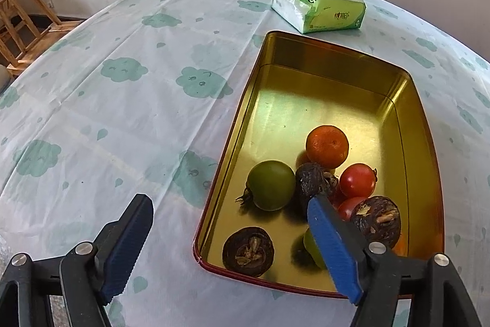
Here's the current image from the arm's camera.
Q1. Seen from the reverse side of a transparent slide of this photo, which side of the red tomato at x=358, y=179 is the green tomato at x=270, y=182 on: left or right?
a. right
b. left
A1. a.

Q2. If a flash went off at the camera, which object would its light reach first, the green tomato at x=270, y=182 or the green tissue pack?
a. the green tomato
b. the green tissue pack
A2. a.

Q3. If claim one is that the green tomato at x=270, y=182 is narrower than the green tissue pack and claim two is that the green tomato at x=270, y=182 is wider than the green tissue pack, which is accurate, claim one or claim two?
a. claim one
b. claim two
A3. a.

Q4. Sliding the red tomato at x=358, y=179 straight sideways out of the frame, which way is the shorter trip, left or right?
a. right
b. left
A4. a.

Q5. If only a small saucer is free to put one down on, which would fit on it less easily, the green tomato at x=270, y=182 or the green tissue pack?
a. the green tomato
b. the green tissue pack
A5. b.

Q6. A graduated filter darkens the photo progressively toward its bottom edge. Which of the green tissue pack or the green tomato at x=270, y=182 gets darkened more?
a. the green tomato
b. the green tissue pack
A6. a.

